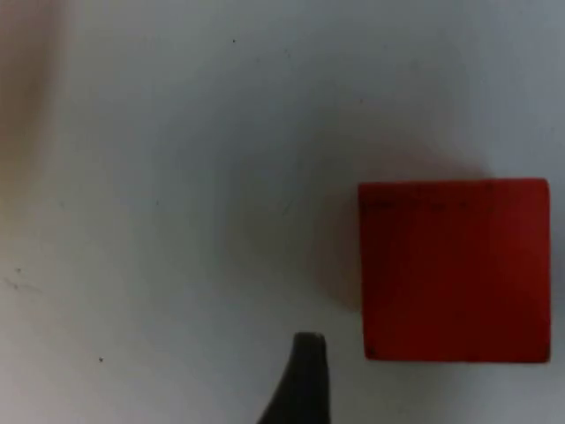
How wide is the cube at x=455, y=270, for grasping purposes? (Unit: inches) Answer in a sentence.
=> For the cube at x=455, y=270, the width is 1.9 in.
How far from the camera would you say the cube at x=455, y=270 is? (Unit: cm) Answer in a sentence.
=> The range from the camera to the cube at x=455, y=270 is 14.6 cm.
